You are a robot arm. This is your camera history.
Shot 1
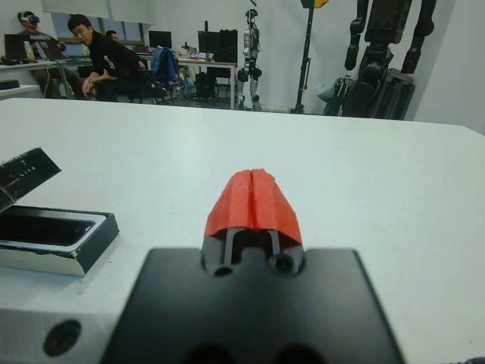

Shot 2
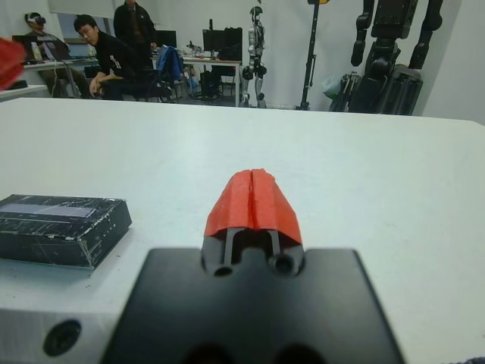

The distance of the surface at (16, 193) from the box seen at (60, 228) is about 14.9 cm.
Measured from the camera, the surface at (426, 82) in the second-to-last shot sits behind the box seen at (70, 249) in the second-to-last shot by 180.8 cm.
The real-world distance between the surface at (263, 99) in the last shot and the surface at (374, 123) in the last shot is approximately 238.3 cm.
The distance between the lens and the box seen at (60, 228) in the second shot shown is 16.1 cm.
